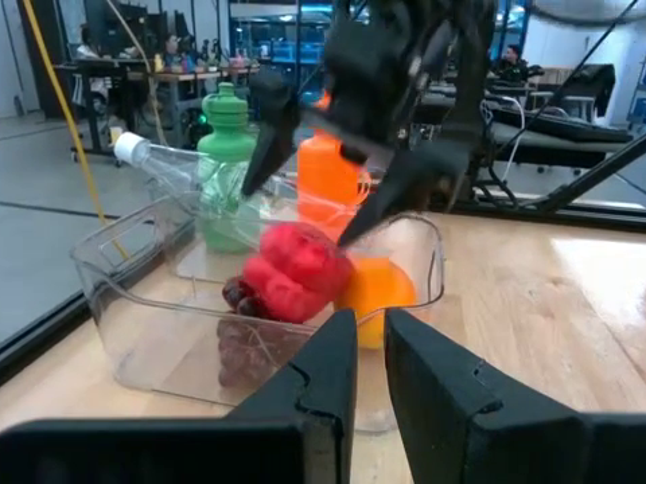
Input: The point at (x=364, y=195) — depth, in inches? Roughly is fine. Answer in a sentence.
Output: The estimated depth of the point at (x=364, y=195) from the camera is 20in.
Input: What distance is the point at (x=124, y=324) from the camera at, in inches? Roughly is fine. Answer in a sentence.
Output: In this image, the depth of the point at (x=124, y=324) is roughly 11in.
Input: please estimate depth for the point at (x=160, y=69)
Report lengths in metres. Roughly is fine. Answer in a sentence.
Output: The camera is separated from the point at (x=160, y=69) by 4.29m.
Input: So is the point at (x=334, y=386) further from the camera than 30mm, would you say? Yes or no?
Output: Yes.
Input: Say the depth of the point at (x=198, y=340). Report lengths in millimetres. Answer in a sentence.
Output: The depth of the point at (x=198, y=340) is 288mm.
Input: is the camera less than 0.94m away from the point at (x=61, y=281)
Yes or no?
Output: No.
